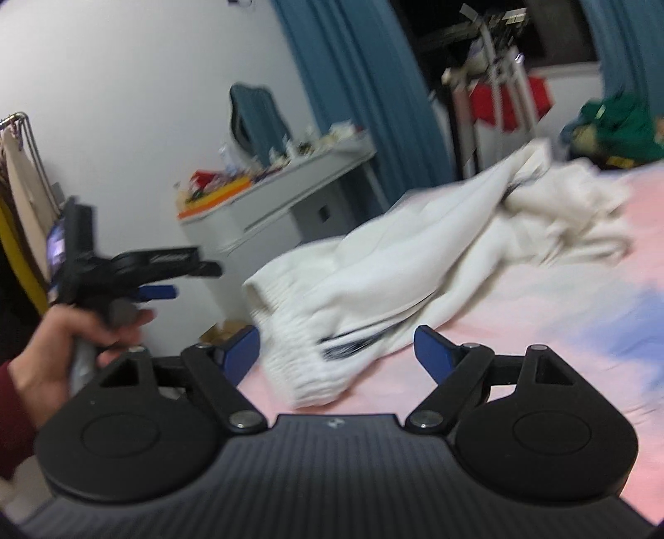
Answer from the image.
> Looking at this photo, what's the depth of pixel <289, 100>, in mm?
About 1886 mm
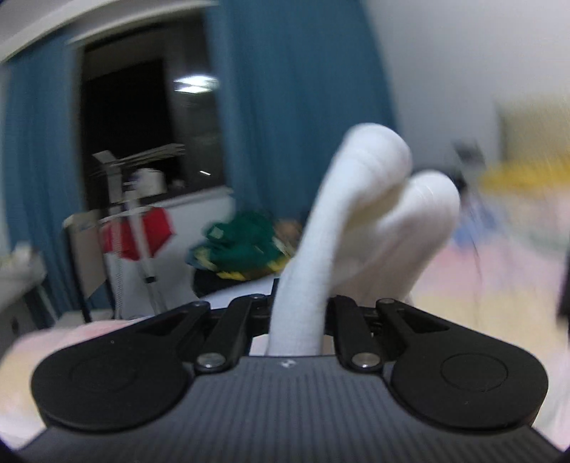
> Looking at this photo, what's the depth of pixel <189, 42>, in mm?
About 1607 mm
